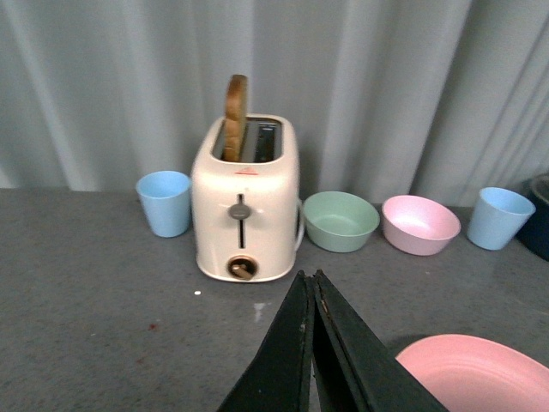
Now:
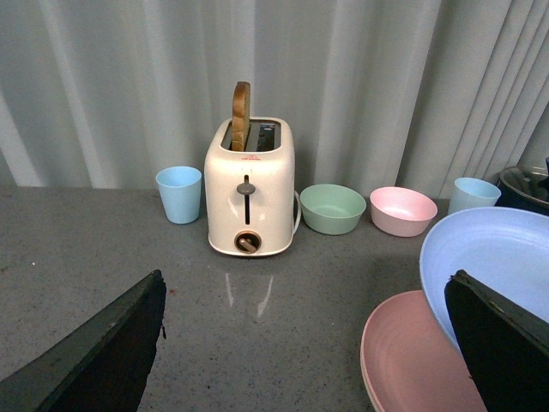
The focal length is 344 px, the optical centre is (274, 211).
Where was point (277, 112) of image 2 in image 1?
[279, 108]
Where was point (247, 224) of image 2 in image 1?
[241, 248]
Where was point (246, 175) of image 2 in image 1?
[240, 194]
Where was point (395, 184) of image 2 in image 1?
[411, 188]
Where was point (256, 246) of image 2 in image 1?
[251, 272]
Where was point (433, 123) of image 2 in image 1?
[457, 123]
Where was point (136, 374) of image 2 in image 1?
on the gripper
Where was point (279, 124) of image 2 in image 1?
[280, 123]
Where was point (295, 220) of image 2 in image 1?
[297, 235]
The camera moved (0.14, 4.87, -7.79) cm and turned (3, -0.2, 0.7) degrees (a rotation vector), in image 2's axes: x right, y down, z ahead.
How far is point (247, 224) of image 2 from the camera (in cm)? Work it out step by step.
Same point in image 1: (241, 248)
Lens distortion: small
Corrected for the turn = (241, 248) rotated by (-3, 0.2, -0.7) degrees = (243, 267)
Disparity in y = 267 - 224 = 43 px
Pixels from centre = 267 - 211 = 56 px
Depth = (focal length × move down - pixels from centre × move ahead) / disparity = (344 × 4.87 - 56 × (-7.79)) / 43 = (1675.28 - (-436.24)) / 43 = 2111.52 / 43 = 49.1 cm
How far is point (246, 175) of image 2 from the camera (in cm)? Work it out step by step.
Same point in image 1: (240, 194)
Lens distortion: small
Corrected for the turn = (240, 194) rotated by (-3, 0.2, -0.7) degrees = (241, 212)
Disparity in y = 212 - 175 = 37 px
Pixels from centre = 212 - 211 = 1 px
Depth = (focal length × move down - pixels from centre × move ahead) / disparity = (344 × 4.87 - 1 × (-7.79)) / 37 = (1675.28 - (-7.79)) / 37 = 1683.07 / 37 = 45.5 cm
